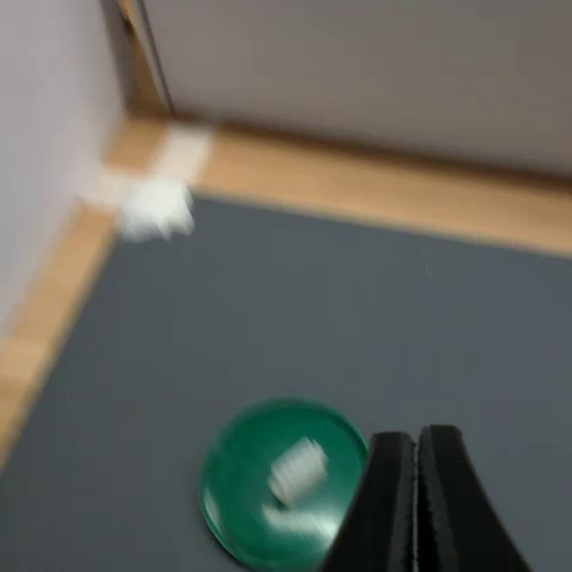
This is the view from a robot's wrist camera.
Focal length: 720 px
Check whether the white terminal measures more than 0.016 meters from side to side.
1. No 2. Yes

2. Yes

